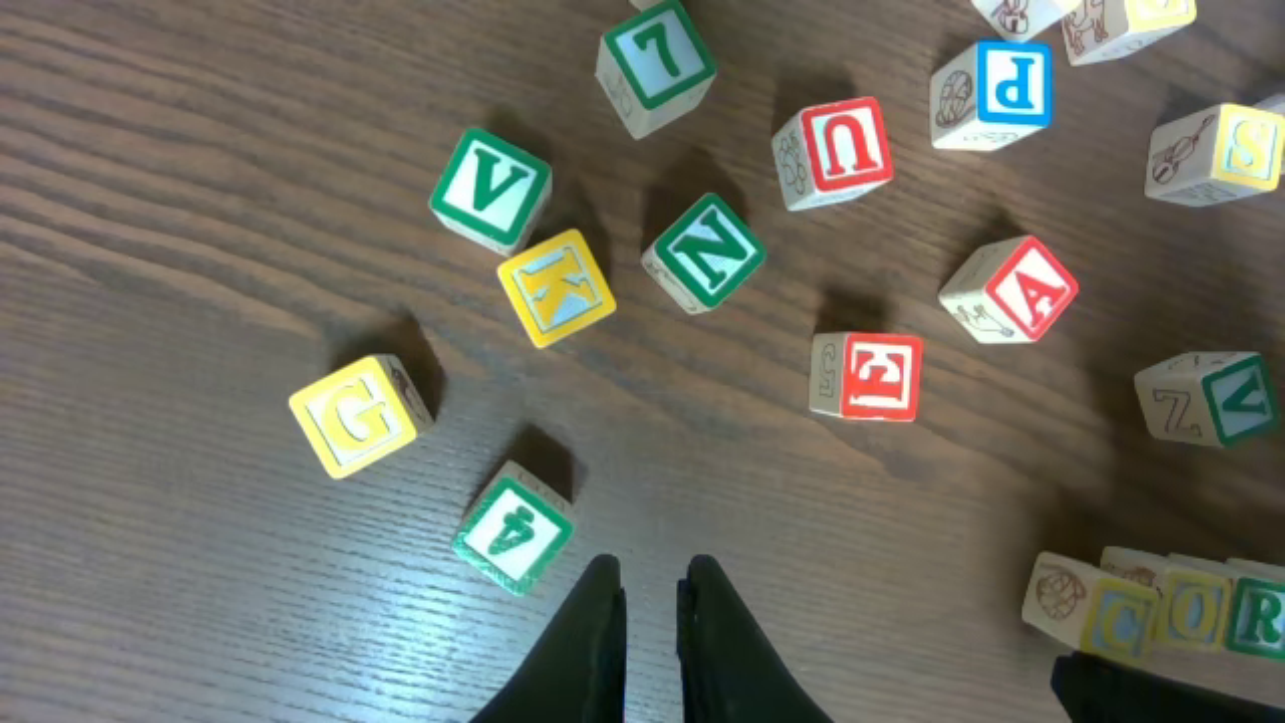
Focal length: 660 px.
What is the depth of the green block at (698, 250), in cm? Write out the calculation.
True span ~ 3.0 cm
Endpoints: (675, 225), (735, 289)
Apparent span = sqrt((735 - 675)**2 + (289 - 225)**2) = 88 px
Distance from the camera = focal length * true span / apparent span = 660 * 3.0 / 88 = 22.5 cm
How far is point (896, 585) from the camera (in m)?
0.263
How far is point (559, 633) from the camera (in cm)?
7.0
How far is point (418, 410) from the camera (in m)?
0.222
